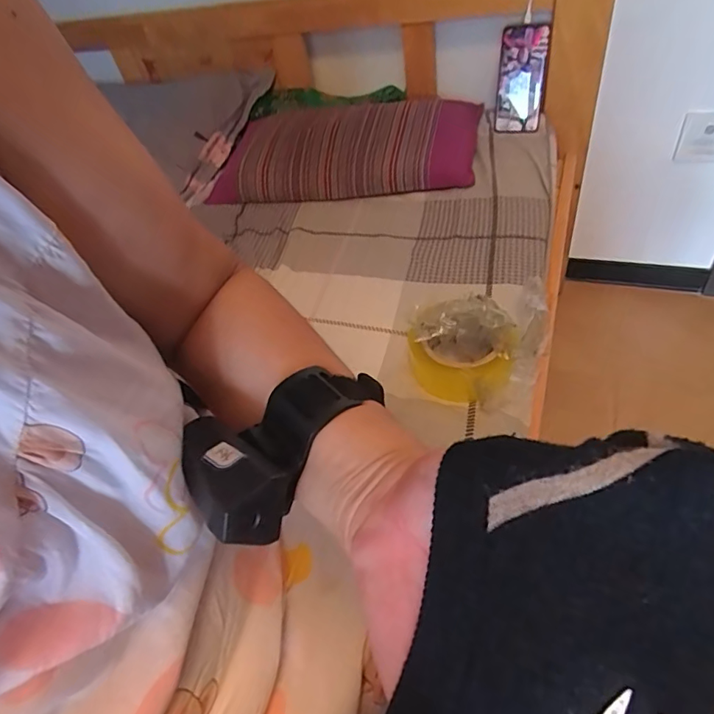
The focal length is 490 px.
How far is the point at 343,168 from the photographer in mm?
888

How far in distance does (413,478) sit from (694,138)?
1038mm

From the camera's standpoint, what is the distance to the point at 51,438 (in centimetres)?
18.1

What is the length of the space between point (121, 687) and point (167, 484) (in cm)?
9.7

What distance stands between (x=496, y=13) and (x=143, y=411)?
914 millimetres

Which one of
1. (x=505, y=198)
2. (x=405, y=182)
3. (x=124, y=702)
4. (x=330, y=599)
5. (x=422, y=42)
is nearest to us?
(x=124, y=702)

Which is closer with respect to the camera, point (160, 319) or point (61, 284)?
point (61, 284)

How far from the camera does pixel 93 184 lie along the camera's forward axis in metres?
0.196

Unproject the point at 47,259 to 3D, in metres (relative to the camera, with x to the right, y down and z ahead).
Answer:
(-0.113, -0.036, 0.180)

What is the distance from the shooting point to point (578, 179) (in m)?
0.951

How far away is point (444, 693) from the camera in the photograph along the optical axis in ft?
0.471

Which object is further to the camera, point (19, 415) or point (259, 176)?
point (259, 176)

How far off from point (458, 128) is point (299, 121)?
312 mm

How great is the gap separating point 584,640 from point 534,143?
2.816ft

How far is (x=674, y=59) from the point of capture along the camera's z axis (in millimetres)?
813

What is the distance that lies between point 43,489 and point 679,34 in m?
1.015

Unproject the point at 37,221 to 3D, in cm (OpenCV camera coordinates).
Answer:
(-11.2, -4.8, 17.4)

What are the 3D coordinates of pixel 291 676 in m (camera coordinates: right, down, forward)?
(-0.038, 0.187, 0.291)

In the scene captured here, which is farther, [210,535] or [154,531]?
[210,535]

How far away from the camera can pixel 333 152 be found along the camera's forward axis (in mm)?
909

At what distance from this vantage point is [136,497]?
0.210m

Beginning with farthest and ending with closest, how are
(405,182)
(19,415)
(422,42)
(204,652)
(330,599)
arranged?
(422,42) > (405,182) > (330,599) > (204,652) > (19,415)

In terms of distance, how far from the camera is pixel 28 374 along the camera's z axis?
168 millimetres
